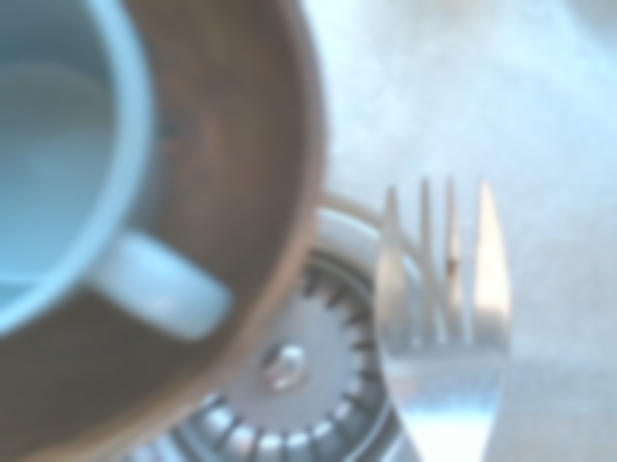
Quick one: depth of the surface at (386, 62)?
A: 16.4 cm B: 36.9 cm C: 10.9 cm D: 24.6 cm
D: 24.6 cm
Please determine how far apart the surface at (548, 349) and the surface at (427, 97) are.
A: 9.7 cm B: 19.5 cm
A: 9.7 cm
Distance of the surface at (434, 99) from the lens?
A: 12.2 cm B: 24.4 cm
B: 24.4 cm
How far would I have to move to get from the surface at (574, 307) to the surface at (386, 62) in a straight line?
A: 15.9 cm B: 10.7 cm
B: 10.7 cm
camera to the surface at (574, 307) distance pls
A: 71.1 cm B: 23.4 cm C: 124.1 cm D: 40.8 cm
B: 23.4 cm
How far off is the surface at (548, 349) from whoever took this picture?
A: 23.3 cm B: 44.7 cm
A: 23.3 cm
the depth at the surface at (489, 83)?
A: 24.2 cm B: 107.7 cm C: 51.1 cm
A: 24.2 cm
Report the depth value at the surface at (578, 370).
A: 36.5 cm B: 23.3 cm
B: 23.3 cm
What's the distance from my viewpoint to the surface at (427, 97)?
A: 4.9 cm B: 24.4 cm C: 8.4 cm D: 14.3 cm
B: 24.4 cm
